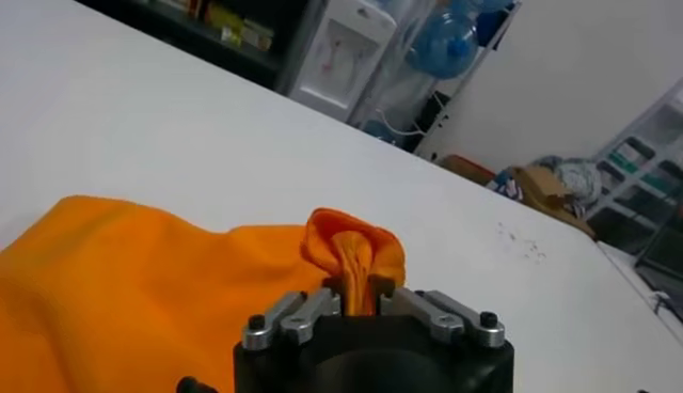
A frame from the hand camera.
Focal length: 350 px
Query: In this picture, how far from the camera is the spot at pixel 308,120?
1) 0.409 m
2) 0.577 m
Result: 2
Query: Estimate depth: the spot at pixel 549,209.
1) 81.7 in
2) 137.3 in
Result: 1
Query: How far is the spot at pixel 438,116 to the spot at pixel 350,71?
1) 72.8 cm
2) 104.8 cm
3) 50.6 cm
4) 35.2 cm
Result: 3
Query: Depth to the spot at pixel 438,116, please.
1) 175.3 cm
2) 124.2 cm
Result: 1
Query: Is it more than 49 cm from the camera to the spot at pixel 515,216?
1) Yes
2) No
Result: 1
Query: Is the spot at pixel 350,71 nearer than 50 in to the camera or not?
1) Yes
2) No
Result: 2
